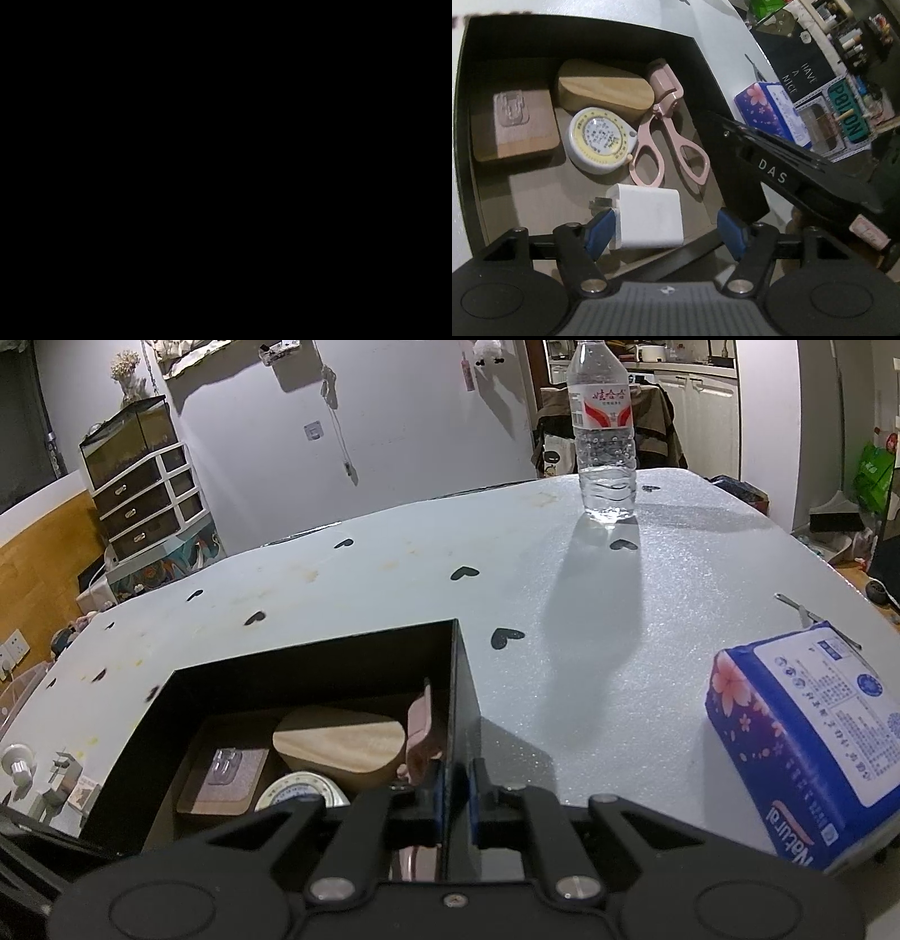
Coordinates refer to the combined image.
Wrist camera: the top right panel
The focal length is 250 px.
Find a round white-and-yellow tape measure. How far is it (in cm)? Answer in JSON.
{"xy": [600, 140], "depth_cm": 17.9}
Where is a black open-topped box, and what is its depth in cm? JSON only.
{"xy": [468, 52], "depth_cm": 11.2}
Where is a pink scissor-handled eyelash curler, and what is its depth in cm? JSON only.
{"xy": [668, 129], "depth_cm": 22.3}
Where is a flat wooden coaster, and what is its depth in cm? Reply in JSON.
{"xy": [516, 126], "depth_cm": 14.7}
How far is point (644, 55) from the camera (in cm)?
21.8
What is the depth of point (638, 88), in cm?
21.1
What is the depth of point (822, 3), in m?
1.120
